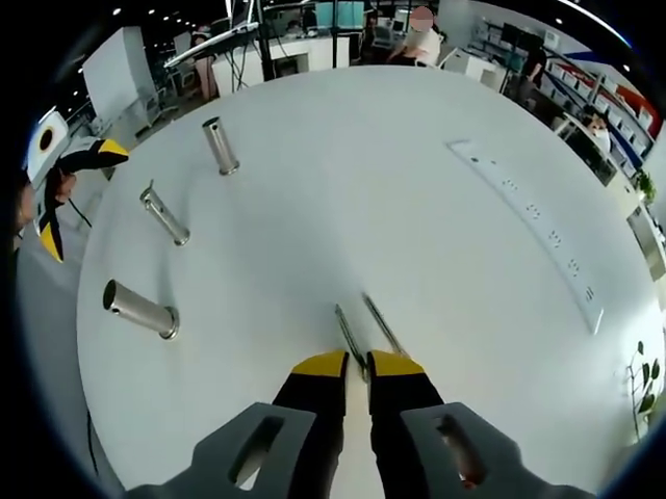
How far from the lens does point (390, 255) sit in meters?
0.158

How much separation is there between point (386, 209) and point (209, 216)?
16.2 cm

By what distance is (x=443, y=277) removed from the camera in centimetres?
14.9

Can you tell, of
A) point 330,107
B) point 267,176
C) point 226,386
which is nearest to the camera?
point 226,386

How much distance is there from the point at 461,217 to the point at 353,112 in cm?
21.9

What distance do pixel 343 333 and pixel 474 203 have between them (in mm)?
171

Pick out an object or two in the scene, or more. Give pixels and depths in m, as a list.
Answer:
- pins (165, 215): 0.131 m
- cotter pin (348, 332): 0.130 m

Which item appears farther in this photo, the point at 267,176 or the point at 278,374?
the point at 267,176

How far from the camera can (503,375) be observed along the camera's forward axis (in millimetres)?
110

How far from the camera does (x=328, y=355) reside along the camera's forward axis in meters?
0.102

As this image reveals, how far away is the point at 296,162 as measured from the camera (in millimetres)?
211

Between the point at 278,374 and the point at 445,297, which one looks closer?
the point at 278,374

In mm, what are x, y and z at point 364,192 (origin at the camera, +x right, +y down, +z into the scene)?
(15, -53, 189)

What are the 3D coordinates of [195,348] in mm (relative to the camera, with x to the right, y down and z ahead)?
(-108, 68, 118)

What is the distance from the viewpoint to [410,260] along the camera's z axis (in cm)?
15.6

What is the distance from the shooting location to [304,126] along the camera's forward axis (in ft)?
0.827

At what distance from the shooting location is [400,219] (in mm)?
174

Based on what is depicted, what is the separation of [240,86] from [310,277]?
1.930 metres
